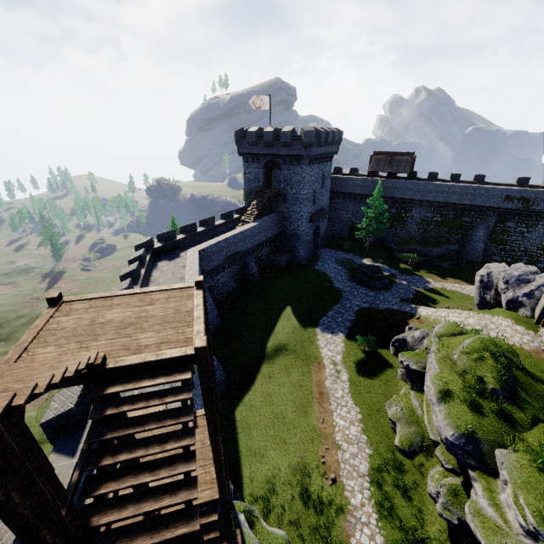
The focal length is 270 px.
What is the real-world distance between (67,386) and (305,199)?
112 feet

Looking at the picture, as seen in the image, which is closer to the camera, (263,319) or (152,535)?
(152,535)

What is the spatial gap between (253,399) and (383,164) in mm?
39013

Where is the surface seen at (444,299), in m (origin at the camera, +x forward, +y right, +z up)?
(29.84, 18.98, -3.03)

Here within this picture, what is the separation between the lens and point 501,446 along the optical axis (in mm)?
11609

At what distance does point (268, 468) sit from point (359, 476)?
517 centimetres

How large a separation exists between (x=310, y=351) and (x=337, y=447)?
8.32m

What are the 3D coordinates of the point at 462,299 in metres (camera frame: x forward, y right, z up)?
(30.03, 21.07, -3.05)

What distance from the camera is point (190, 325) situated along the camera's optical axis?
6.63m

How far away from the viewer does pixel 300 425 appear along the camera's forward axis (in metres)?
18.0

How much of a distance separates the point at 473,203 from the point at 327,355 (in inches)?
1273

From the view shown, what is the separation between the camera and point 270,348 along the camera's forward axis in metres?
24.7

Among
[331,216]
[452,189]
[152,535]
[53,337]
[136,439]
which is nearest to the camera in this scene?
[152,535]

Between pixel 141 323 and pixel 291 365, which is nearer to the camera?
pixel 141 323

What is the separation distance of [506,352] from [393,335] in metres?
8.42

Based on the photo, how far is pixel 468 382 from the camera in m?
13.9

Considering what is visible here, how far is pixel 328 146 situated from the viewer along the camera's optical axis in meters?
37.4

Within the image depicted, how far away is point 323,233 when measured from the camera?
45375 millimetres

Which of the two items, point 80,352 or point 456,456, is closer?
point 80,352

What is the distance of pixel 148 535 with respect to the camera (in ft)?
13.6

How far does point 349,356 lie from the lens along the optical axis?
22219mm

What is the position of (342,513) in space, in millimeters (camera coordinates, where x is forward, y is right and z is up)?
(13133, 3427, -11676)

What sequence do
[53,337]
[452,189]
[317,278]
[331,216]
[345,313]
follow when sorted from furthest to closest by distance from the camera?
1. [331,216]
2. [452,189]
3. [317,278]
4. [345,313]
5. [53,337]
